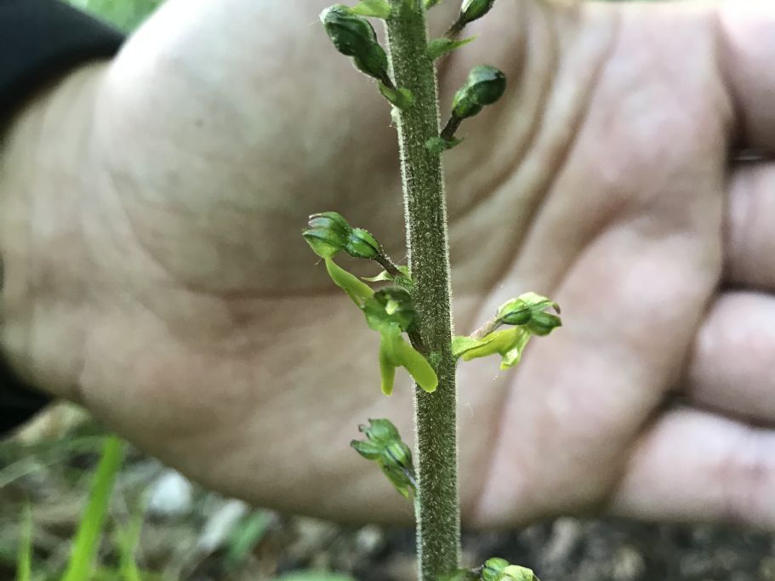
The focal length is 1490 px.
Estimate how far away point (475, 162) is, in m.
0.386
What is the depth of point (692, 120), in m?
0.409
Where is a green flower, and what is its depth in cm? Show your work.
Location: (388, 455)
Edge pixels: (368, 424), (413, 495)
Apparent size = √((413 − 368)² + (495 − 424)²) = 84 px
Physical size ≈ 1.5 cm
Distance from the camera = focal length × physical size ÷ apparent size = 1490 × 1.5 ÷ 84 = 26.6 cm
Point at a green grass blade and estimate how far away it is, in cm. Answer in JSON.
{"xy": [79, 562], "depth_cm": 35.6}
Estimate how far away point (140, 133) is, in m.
0.372
